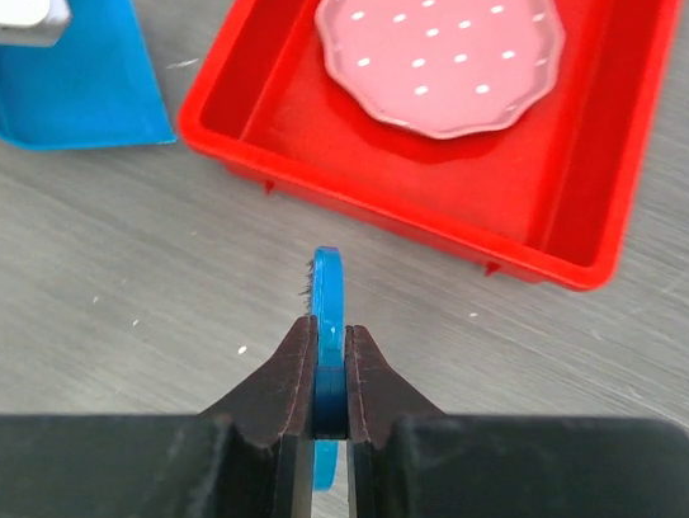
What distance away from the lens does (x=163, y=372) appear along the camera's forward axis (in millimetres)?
350

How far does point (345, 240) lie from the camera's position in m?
0.38

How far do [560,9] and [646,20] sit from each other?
0.10m

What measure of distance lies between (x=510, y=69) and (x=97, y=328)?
38.0cm

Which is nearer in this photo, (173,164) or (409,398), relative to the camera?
(409,398)

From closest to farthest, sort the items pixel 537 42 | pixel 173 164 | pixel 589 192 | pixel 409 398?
1. pixel 409 398
2. pixel 589 192
3. pixel 173 164
4. pixel 537 42

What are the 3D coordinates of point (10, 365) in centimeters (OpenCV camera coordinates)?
(-23.7, 7.5, 34.5)

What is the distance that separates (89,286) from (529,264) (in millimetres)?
307

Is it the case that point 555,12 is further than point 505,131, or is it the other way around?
point 555,12

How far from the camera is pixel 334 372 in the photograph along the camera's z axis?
0.11 meters

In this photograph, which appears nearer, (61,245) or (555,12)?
(61,245)

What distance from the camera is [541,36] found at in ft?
1.36

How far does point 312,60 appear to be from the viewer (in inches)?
16.31

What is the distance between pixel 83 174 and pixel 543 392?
38.5 cm

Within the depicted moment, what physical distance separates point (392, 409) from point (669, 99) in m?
0.47

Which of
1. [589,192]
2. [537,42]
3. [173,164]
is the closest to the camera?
[589,192]

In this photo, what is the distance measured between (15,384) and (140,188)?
16.5cm

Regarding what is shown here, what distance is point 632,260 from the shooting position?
15.32 inches

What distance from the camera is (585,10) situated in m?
0.44

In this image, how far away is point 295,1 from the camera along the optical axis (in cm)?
40.5

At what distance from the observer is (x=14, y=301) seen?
35.6cm

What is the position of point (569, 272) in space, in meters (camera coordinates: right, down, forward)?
(0.136, 0.008, 0.301)

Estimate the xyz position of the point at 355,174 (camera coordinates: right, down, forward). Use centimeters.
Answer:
(0.9, -6.6, 39.2)
